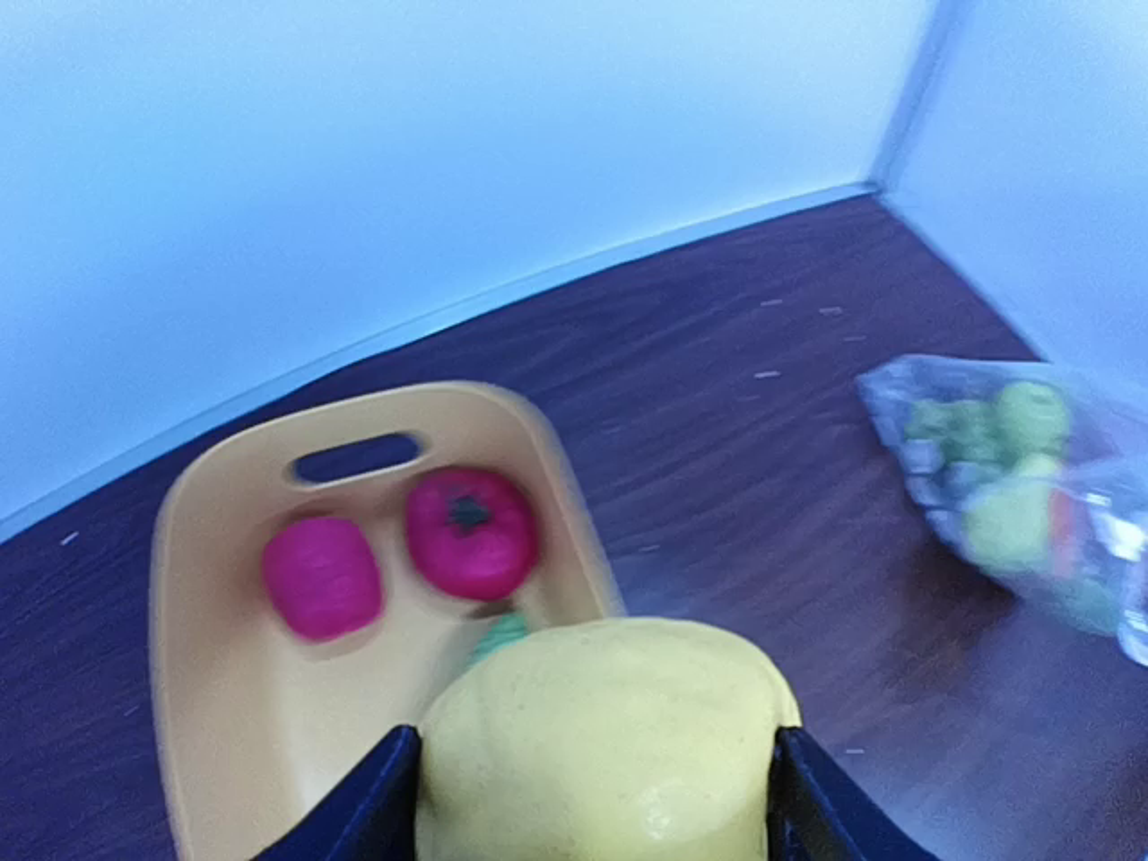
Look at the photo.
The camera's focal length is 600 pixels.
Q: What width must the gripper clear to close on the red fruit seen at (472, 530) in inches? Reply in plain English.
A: 2.9 inches wide.
